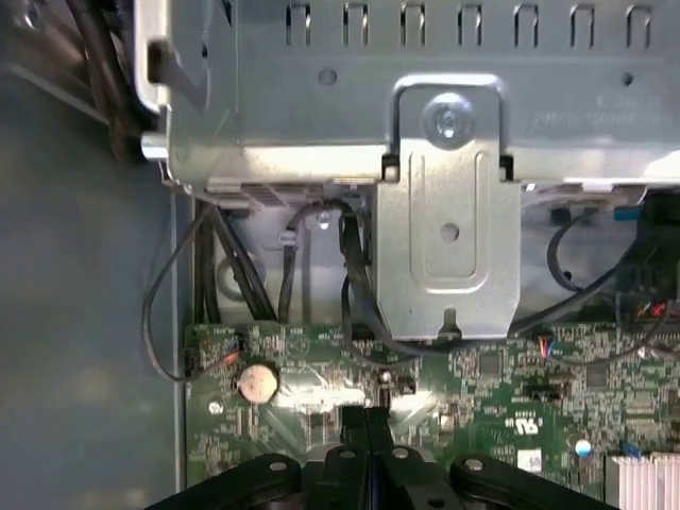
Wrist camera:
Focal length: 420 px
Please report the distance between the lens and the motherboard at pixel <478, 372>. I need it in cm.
Around 22.5 centimetres.
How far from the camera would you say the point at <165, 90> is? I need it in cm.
It's about 8.0 centimetres away.
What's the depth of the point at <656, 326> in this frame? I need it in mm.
Estimated at 217 millimetres.
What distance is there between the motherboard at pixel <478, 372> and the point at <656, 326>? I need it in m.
Looks like 0.094 metres.
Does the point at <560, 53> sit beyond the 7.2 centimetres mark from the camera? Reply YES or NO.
YES
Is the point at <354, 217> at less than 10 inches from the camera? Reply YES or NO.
YES
